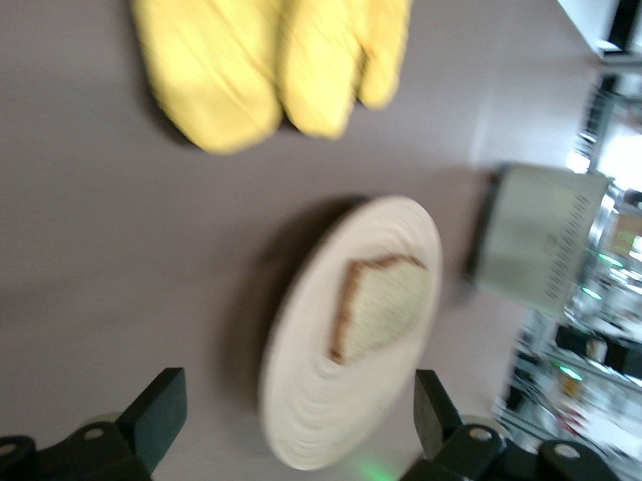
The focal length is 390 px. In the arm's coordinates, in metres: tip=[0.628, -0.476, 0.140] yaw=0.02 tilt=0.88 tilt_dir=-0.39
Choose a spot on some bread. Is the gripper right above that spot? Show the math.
Bread: pixel (386, 307)
Spot straight below the gripper: (145, 287)
Error right in the picture ≈ 0.254 m
Error up in the picture ≈ -0.126 m
Picture right, in the arm's axes = (cos(yaw), sin(yaw)) = (cos(0.02), sin(0.02)) = (1.000, 0.020)
Picture up, in the arm's axes = (-sin(yaw), cos(yaw)) = (-0.020, 1.000)
Move = error right × picture right + error up × picture up = 0.254 × (1.000, 0.020) + (-0.126) × (-0.020, 1.000) = (0.257, -0.121) m
Target = tip + move = (0.628, -0.476) + (0.257, -0.121) = (0.885, -0.597) m
Distance to move = √(0.257² + (-0.121)²) = 0.284 m
Lined up (within 0.02 m)? 0.284 ≥ 0.02, so no
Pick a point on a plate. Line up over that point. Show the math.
Plate: pixel (301, 400)
Spot straight below the gripper: (145, 287)
Error right in the picture ≈ 0.113 m
Error up in the picture ≈ -0.167 m
Picture right, in the arm's axes = (cos(yaw), sin(yaw)) = (cos(0.02), sin(0.02)) = (1.000, 0.020)
Picture up, in the arm's axes = (-sin(yaw), cos(yaw)) = (-0.020, 1.000)
Move = error right × picture right + error up × picture up = 0.113 × (1.000, 0.020) + (-0.167) × (-0.020, 1.000) = (0.116, -0.165) m
Target = tip + move = (0.628, -0.476) + (0.116, -0.165) = (0.744, -0.641) m
Distance to move = √(0.116² + (-0.165)²) = 0.202 m
Lined up before the move (within 0.02 m)? 0.202 ≥ 0.02, so no
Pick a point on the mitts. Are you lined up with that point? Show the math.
Mitts: pixel (272, 61)
Spot straight below the gripper: (145, 287)
Error right in the picture ≈ 0.099 m
Error up in the picture ≈ 0.134 m
Picture right, in the arm's axes = (cos(yaw), sin(yaw)) = (cos(0.02), sin(0.02)) = (1.000, 0.020)
Picture up, in the arm's axes = (-sin(yaw), cos(yaw)) = (-0.020, 1.000)
Move = error right × picture right + error up × picture up = 0.099 × (1.000, 0.020) + 0.134 × (-0.020, 1.000) = (0.096, 0.136) m
Target = tip + move = (0.628, -0.476) + (0.096, 0.136) = (0.724, -0.340) m
Distance to move = √(0.096² + 0.136²) = 0.166 m
Lined up (within 0.02 m)? 0.166 ≥ 0.02, so no
